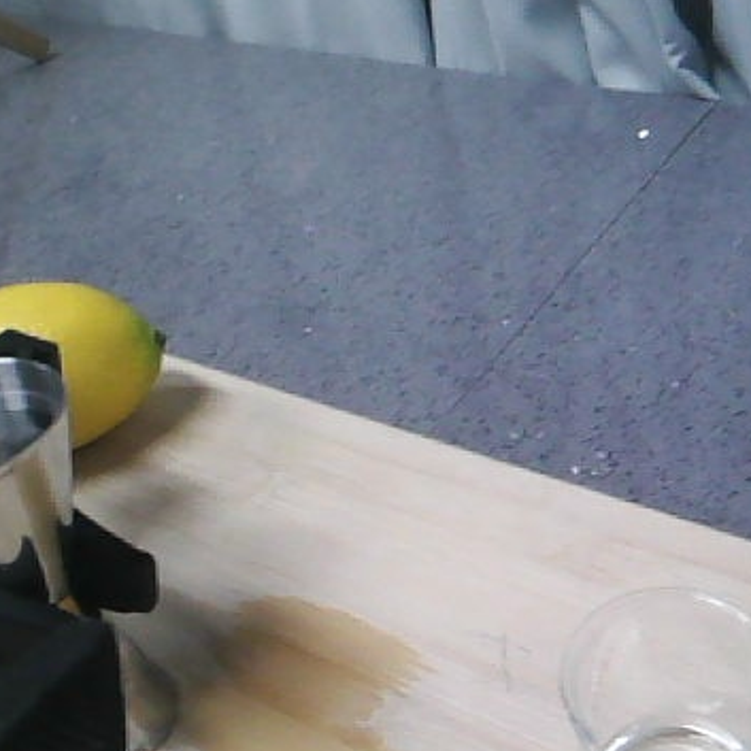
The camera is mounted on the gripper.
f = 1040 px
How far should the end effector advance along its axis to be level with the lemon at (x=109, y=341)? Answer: 27.1 cm
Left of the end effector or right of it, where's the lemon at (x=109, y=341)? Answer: left
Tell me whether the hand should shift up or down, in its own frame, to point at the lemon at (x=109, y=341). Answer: down
